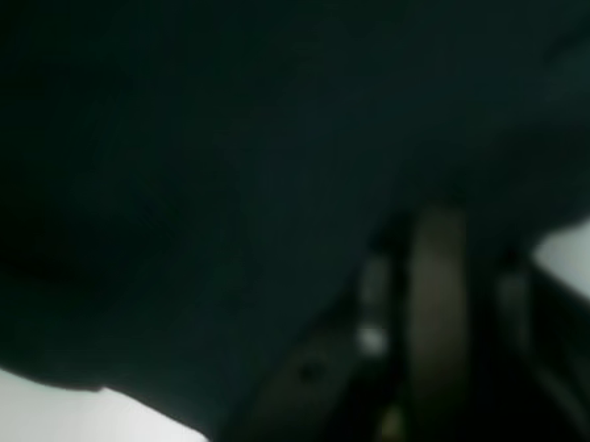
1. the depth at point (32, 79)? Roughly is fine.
The depth is 29 cm.
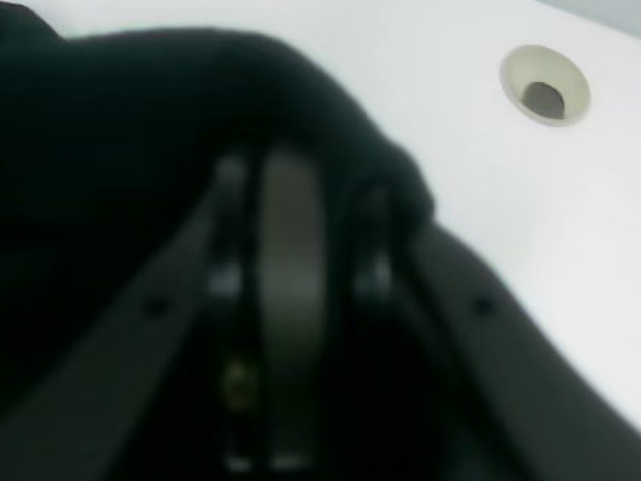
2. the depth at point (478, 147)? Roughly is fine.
The depth is 48 cm.
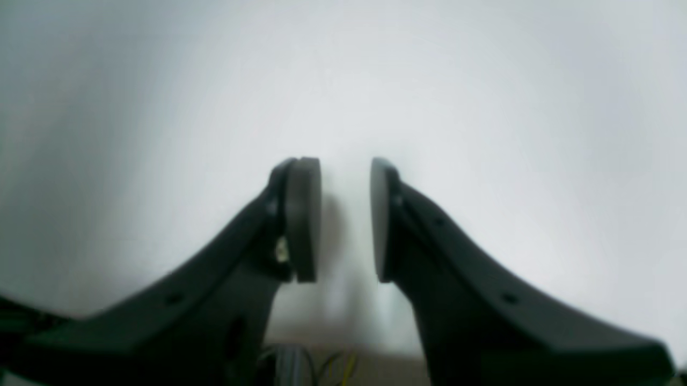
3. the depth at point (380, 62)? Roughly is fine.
The depth is 20 cm.
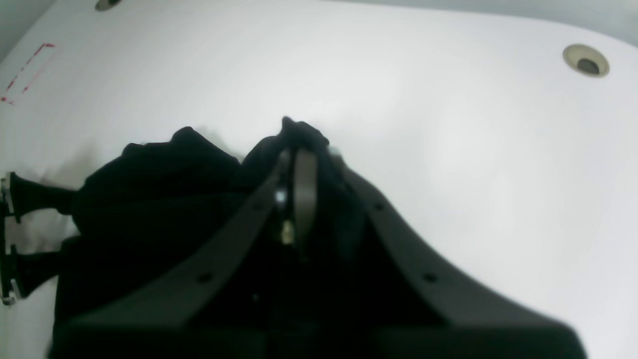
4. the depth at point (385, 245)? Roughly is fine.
The depth is 7 cm.
